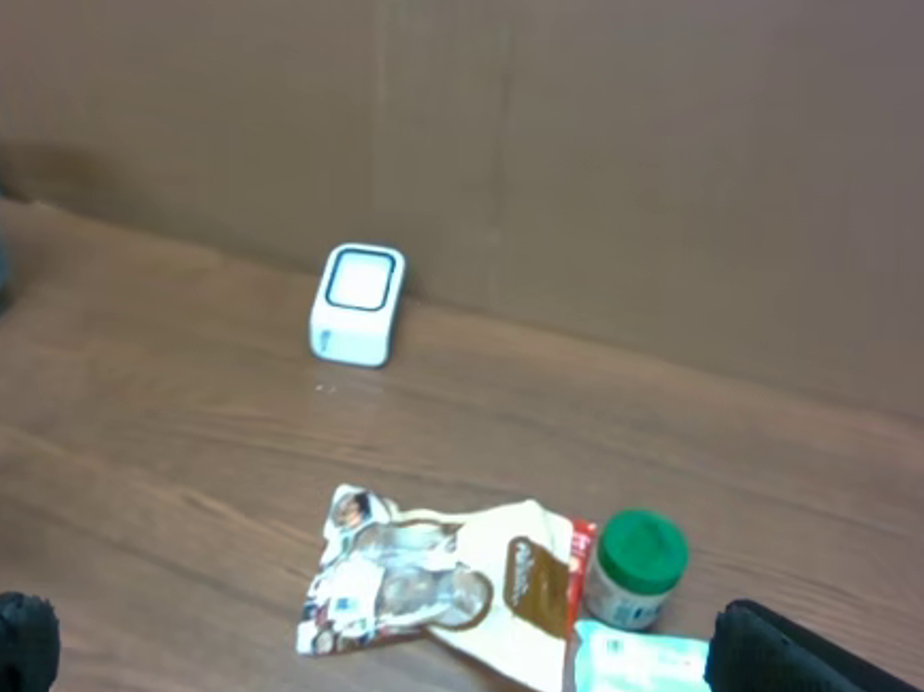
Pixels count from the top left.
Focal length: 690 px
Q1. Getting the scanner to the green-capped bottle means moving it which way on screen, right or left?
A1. right

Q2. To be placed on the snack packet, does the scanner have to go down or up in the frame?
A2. down

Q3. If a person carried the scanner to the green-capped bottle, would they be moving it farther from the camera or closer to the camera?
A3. closer

